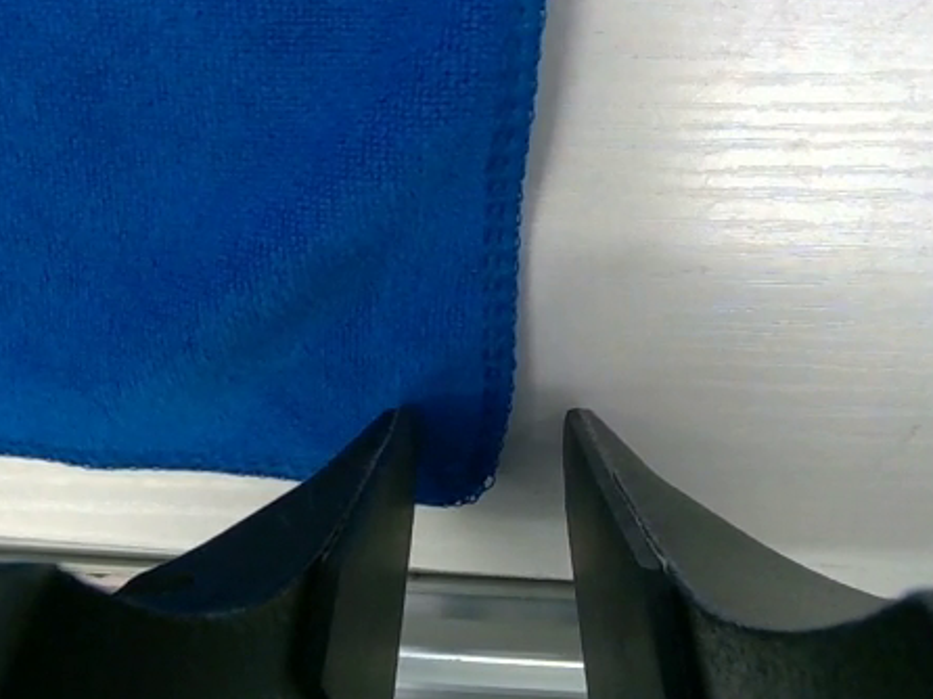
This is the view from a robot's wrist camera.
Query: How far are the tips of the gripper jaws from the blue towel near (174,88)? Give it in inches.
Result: 3.1 inches
